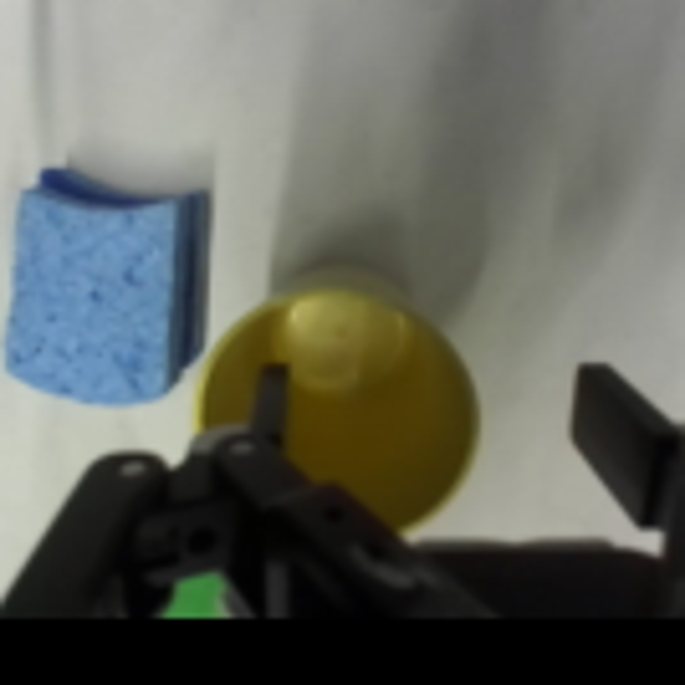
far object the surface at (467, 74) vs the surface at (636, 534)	the surface at (636, 534)
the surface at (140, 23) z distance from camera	21 cm
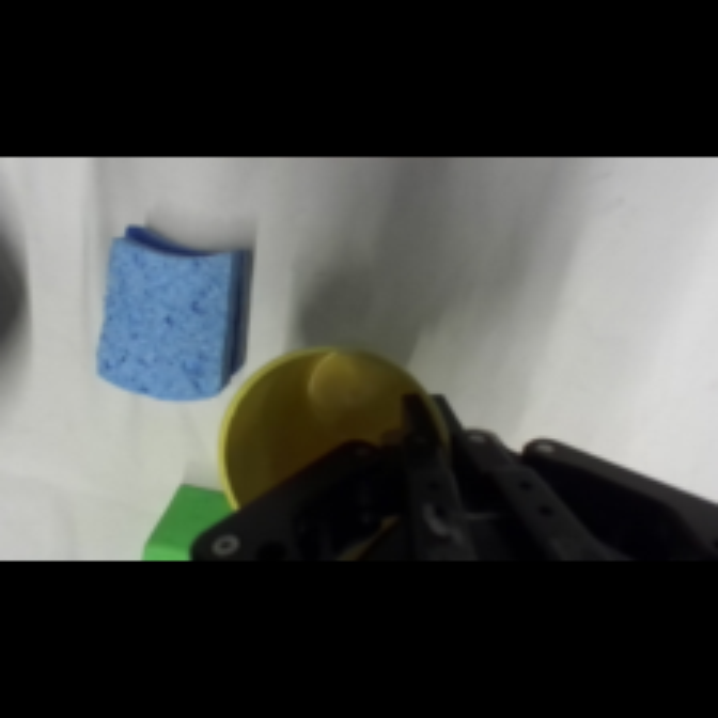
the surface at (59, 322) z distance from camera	21 cm
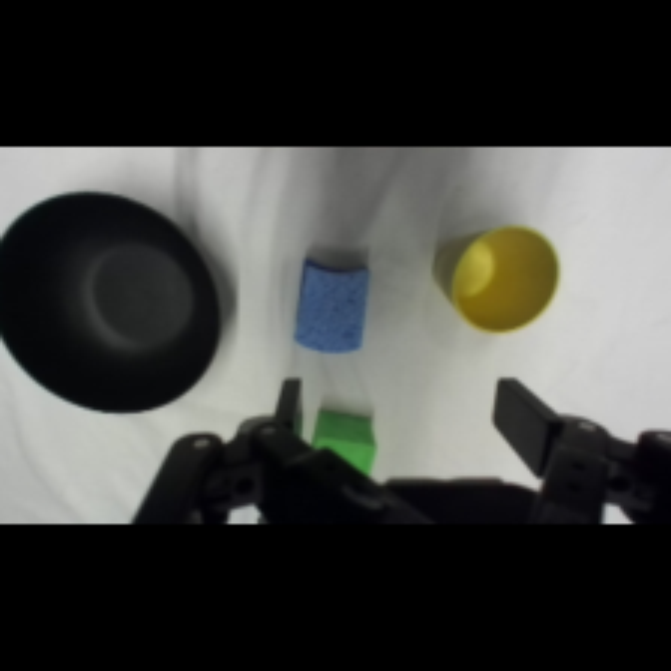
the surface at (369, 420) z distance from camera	37 cm
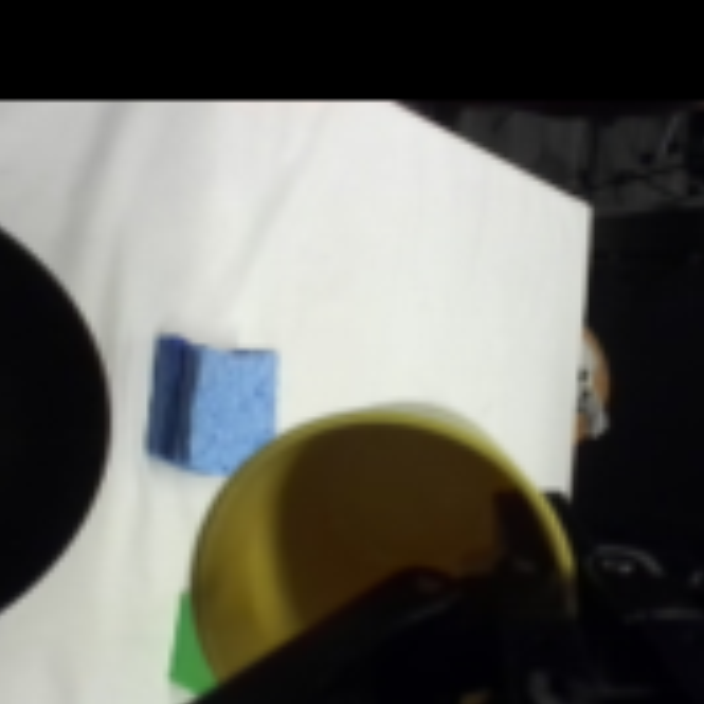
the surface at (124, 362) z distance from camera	36 cm
